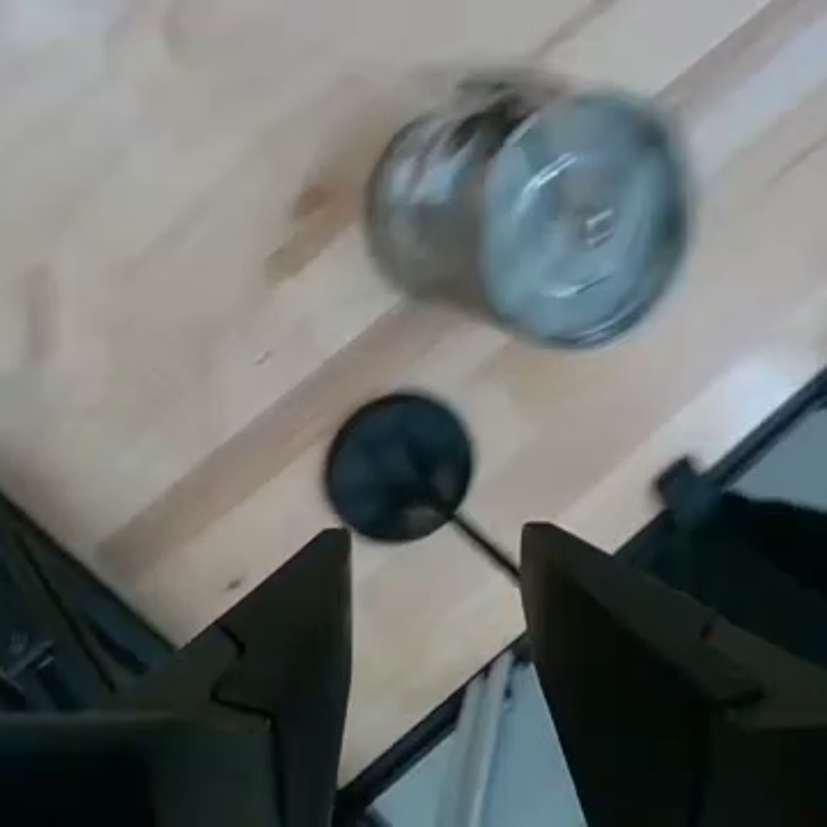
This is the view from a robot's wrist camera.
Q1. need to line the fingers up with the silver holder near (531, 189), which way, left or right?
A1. right

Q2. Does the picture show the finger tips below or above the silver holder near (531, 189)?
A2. below

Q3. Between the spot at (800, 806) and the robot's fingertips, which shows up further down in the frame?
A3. the spot at (800, 806)

